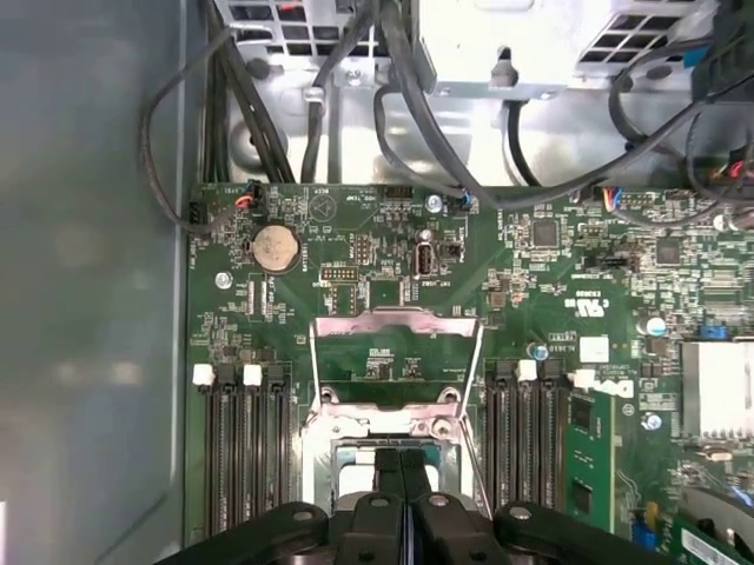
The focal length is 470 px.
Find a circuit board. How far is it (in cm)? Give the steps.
Location: (569, 287)
Endpoints: (188, 361), (681, 373)
Size in the image = √((681 − 188)² + (373 − 361)²) = 493 px
Real size ≈ 22.5 cm
Distance from the camera = focal length × real size / size in the image = 470 × 22.5 / 493 = 21.5 cm
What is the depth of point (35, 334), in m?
0.115
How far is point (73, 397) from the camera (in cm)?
13.2
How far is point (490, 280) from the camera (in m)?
0.213
